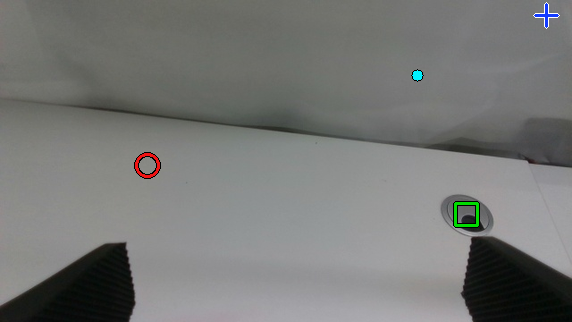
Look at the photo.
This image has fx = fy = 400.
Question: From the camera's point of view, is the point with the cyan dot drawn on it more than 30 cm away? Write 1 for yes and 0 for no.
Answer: 1

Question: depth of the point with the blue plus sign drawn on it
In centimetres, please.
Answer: 41.4

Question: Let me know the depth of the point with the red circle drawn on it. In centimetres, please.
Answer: 46.4

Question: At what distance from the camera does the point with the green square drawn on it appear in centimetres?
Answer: 43.9

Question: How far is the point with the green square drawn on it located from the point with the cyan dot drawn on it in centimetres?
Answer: 16.5

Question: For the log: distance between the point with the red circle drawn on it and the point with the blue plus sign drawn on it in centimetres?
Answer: 45.6

